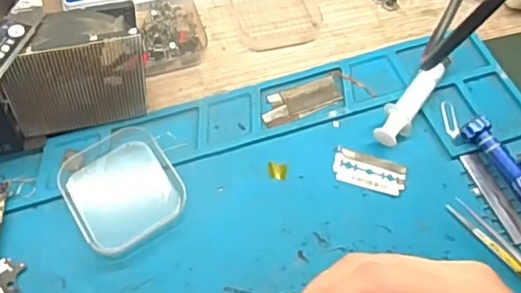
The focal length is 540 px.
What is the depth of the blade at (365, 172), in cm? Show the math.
Edge pixels: (332, 162), (406, 184)
Actual size ≈ 4.8 cm
Apparent size = √((406 − 332)² + (184 − 162)²) = 77 px
Distance from the camera = focal length × actual size ÷ apparent size = 540 × 4.8 ÷ 77 = 33.7 cm
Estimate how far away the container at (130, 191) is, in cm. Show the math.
Edge pixels: (73, 218), (173, 167)
Actual size ≈ 6.9 cm
Apparent size = √((173 − 73)² + (218 − 167)²) = 112 px
Distance from the camera = focal length × actual size ÷ apparent size = 540 × 6.9 ÷ 112 = 33.3 cm
